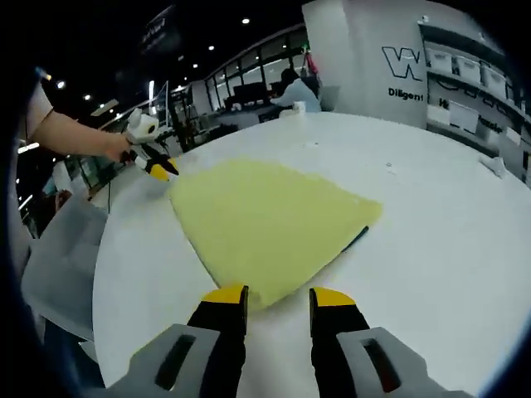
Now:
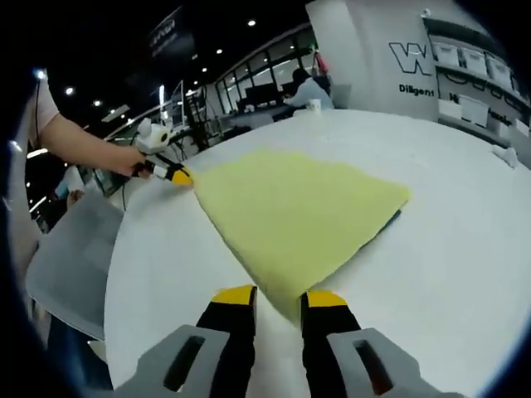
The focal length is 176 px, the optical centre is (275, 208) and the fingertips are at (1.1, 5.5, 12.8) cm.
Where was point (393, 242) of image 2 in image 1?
[356, 259]
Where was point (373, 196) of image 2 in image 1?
[340, 212]
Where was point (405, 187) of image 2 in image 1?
[376, 204]
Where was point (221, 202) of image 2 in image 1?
[195, 212]
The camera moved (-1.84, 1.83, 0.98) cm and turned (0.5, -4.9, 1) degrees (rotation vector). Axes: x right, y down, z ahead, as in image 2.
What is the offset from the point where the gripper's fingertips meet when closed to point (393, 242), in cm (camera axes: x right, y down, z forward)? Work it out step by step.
In image 1: (356, 259)
Lens distortion: noticeable, but triangulation still works here
With the camera's turn undone = (356, 259) rotated by (-0.5, 4.9, -1) degrees = (376, 261)
Disparity in y = 261 - 242 = 19 px
Pixels from centre = 261 - 208 = 53 px
Depth = (focal length × move down - pixels from centre × move ahead) / disparity = (176 × 1.83 - 53 × 0.98) / 19 = (322.08 - 51.94) / 19 = 270.14 / 19 = 14.2 cm
Right of the camera ≈ 11.6 cm
Down from the camera ≈ 3.4 cm
From the fingertips = (right, down, depth) - fingertips = (11.6, 3.4, 14.2) - (1.1, 5.5, 12.8) = (10.5, -2.1, 1.4) cm
Is that point where the fingertips would close? no
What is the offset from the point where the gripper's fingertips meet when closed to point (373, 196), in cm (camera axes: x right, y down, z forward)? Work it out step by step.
In image 1: (340, 212)
Lens distortion: too large to triangulate
Estimated depth ≈ 18.9 cm
Right of the camera ≈ 11.9 cm
Down from the camera ≈ -1.3 cm
From the fingertips = (right, down, depth) - fingertips = (11.9, -1.3, 18.9) - (1.1, 5.5, 12.8) = (10.8, -6.8, 6.1) cm
Is that point where the fingertips would close? no
